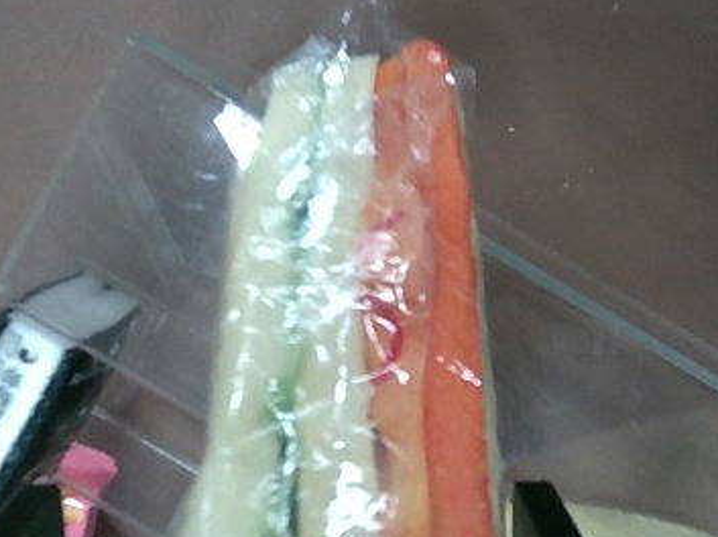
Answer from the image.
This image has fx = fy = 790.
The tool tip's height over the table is 0.196 m.
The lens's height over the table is 0.339 m.
